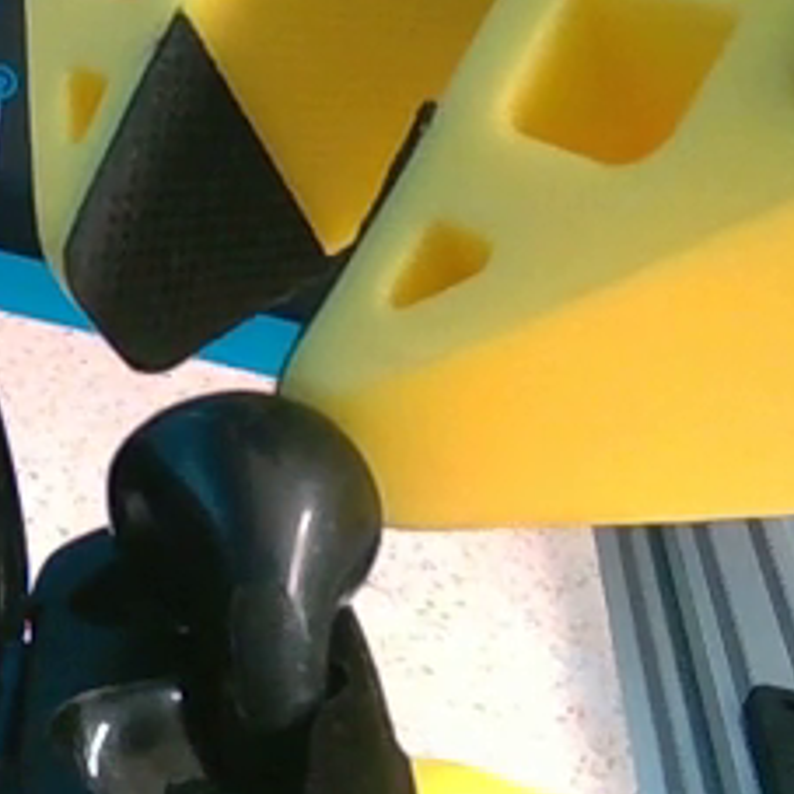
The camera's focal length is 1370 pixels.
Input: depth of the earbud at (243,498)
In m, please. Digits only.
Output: 0.070
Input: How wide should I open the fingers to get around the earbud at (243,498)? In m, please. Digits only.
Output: 0.012
